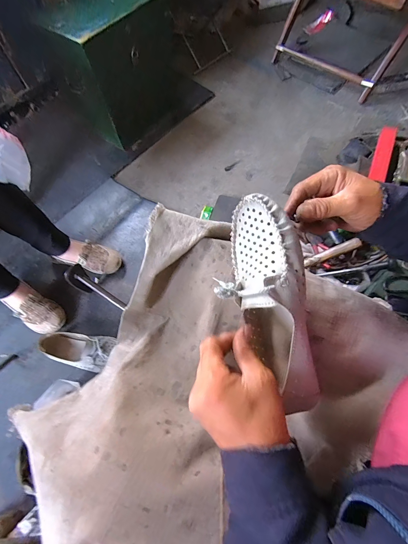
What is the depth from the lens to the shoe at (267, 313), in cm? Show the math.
Edges: (260, 194), (288, 415)
Actual size parallel to the image plane ~ 24.6 cm
Size in pixels = sqrt((288 - 260)**2 + (415 - 194)**2) = 223 px
Focal length ~ 270 px
Distance from the camera = focal length * actual size / size in pixels = 270 * 24.6 / 223 = 29.8 cm
